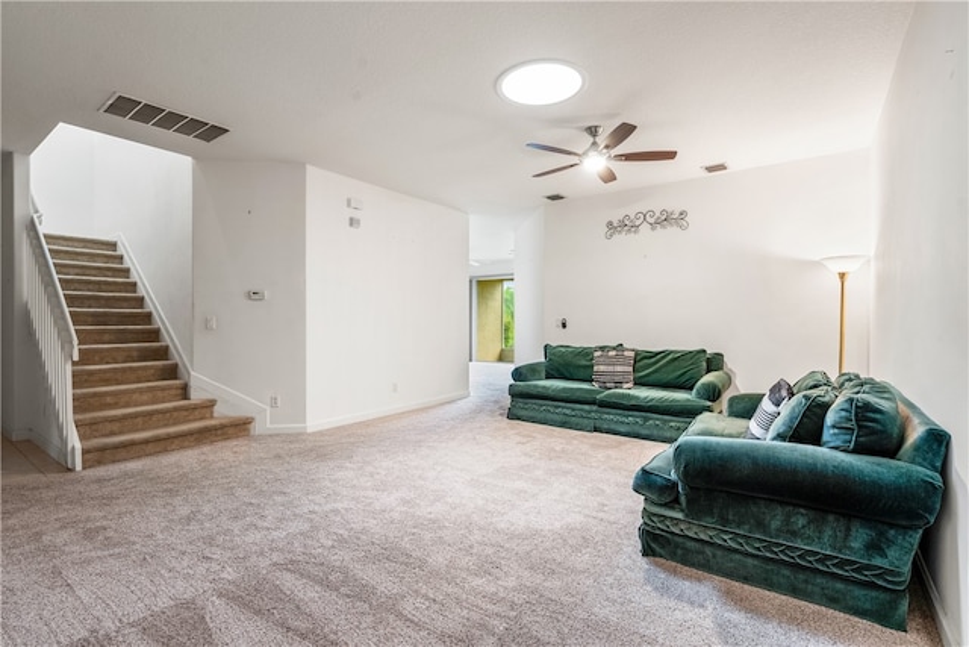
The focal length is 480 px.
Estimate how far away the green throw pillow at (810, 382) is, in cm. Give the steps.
Edges: (791, 387), (831, 378)
True size ≈ 24.8 cm
Size in pixels = √((831 - 791)² + (387 - 378)²) = 41 px
Distance from the camera = focal length × true size / size in pixels = 480 × 24.8 / 41 = 290.3 cm
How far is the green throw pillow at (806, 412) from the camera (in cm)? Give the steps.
Edges: (767, 439), (836, 393)
True size ≈ 35.9 cm
Size in pixels = √((836 - 767)² + (439 - 393)²) = 83 px
Distance from the camera = focal length × true size / size in pixels = 480 × 35.9 / 83 = 207.6 cm
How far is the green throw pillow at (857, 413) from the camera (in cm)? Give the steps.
Edges: (822, 428), (904, 428)
True size ≈ 31.5 cm
Size in pixels = 904 - 822 = 82 px
Distance from the camera = focal length × true size / size in pixels = 480 × 31.5 / 82 = 184.4 cm
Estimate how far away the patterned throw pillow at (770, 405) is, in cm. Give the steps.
Edges: (786, 380), (750, 438)
True size ≈ 36.3 cm
Size in pixels = √((786 - 750)² + (438 - 380)²) = 68 px
Distance from the camera = focal length × true size / size in pixels = 480 × 36.3 / 68 = 256.2 cm
